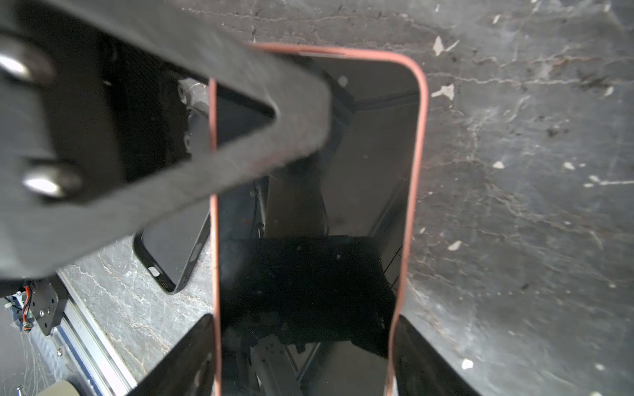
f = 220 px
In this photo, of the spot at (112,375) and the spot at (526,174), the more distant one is the spot at (112,375).
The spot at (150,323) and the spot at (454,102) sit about 31 cm from each other.
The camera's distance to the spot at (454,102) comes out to 12 cm.
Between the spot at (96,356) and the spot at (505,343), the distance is 39 cm.
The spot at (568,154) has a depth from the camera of 11 cm.
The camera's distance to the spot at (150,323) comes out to 22 cm.
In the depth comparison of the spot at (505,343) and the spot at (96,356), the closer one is the spot at (505,343).
